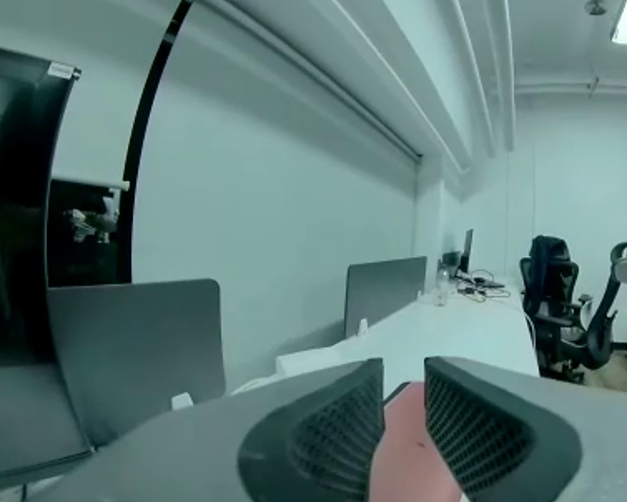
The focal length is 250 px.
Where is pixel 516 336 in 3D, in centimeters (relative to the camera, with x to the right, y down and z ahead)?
(72.8, 34.4, 71.2)

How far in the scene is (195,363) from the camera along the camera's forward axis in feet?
1.457

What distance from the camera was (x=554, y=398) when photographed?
0.046m

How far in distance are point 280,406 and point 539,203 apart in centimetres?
298.1

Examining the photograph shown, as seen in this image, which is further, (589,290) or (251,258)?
(589,290)

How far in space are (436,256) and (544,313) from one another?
109.9 centimetres

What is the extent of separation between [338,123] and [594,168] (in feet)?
8.848

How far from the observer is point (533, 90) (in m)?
1.666

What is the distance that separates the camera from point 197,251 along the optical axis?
72.6cm

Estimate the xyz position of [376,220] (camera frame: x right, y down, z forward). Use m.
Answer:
(0.363, -0.181, 1.441)

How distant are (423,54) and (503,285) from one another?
179.5 centimetres

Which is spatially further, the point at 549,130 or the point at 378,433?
the point at 549,130

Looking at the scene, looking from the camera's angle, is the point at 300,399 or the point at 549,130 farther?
the point at 549,130

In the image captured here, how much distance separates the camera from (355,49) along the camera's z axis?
79.7 cm

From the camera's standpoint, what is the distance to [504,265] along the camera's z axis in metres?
2.146

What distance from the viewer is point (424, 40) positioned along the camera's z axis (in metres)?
1.014

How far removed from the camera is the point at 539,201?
1877mm
